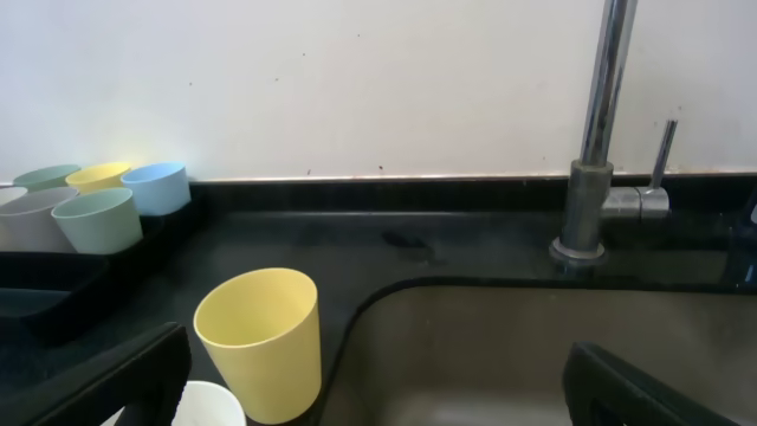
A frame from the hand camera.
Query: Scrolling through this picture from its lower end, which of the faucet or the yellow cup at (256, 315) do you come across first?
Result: the yellow cup
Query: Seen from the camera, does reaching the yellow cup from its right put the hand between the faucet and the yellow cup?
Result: yes
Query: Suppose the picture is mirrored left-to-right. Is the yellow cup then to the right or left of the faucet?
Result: right
